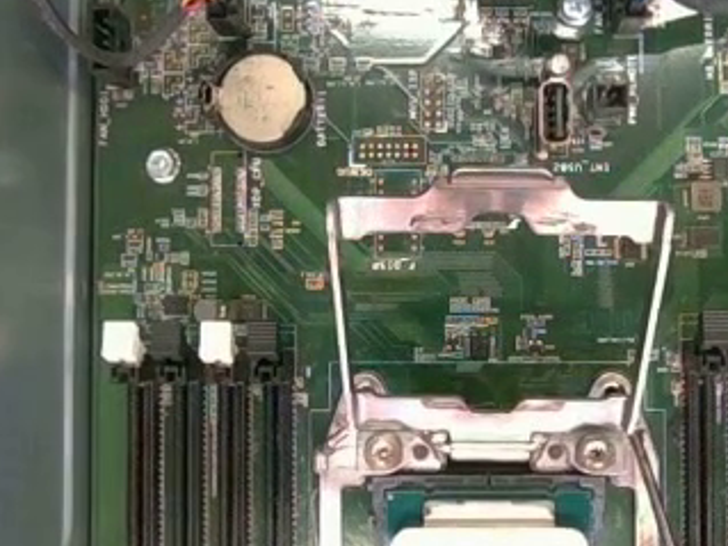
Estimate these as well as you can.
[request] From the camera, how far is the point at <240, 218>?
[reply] Roughly 8.3 in
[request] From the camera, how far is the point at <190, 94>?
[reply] Roughly 8.4 in
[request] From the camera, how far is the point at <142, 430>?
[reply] Roughly 8.2 in
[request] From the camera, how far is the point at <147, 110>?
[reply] Roughly 8.4 in
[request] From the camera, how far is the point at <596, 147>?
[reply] Roughly 8.0 in
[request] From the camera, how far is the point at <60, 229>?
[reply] Roughly 8.0 in
